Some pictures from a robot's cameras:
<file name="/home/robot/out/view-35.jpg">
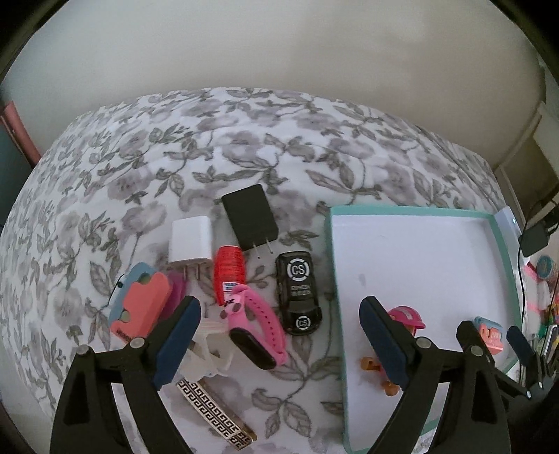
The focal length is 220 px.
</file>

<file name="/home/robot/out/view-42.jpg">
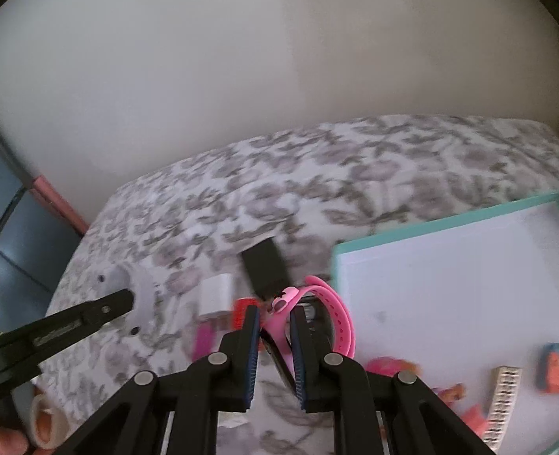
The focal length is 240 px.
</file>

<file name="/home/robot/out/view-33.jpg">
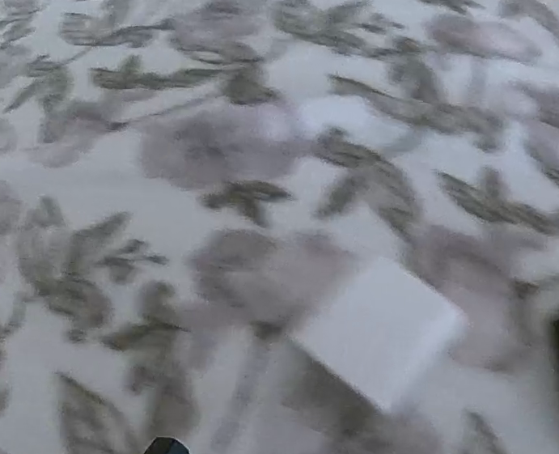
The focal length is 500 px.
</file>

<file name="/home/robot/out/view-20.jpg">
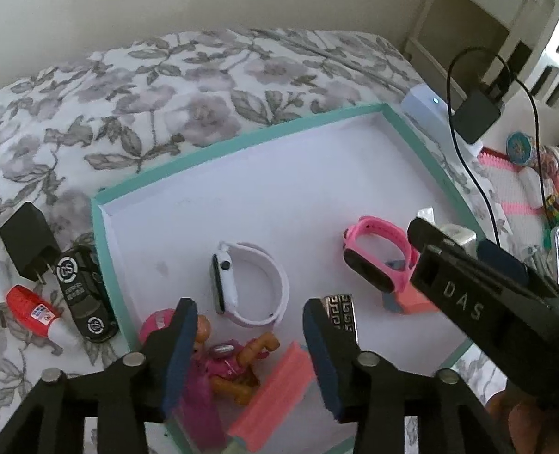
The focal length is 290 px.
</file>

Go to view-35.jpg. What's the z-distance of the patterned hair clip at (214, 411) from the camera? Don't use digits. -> Twelve centimetres.
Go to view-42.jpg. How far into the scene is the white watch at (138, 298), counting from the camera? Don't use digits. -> Sixteen centimetres.
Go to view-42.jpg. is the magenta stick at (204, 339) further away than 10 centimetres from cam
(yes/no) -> Yes.
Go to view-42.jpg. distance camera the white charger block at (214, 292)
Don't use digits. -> Twenty-three centimetres.
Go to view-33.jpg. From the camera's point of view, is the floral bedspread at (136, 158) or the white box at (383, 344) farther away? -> The floral bedspread.
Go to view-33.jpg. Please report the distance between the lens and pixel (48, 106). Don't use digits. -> Twenty-six centimetres.
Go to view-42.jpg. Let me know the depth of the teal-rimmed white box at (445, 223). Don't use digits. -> Eighteen centimetres.
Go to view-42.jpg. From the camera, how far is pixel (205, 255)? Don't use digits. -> Thirty-one centimetres.
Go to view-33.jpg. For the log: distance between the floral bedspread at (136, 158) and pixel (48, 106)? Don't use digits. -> Nine centimetres.
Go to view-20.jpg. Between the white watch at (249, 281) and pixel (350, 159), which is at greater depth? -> Pixel (350, 159).
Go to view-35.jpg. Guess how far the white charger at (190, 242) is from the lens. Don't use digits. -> Eighteen centimetres.
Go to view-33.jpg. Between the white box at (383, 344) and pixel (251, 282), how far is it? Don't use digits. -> Six centimetres.
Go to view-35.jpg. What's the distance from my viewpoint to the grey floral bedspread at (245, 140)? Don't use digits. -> Twenty-seven centimetres.
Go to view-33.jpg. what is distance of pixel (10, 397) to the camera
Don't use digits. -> Seventeen centimetres.
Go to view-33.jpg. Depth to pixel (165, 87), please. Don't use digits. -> Twenty-five centimetres.
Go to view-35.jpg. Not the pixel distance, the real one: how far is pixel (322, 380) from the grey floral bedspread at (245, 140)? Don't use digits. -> Twenty-nine centimetres.
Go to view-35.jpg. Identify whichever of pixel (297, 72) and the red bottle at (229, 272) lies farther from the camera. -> Pixel (297, 72).
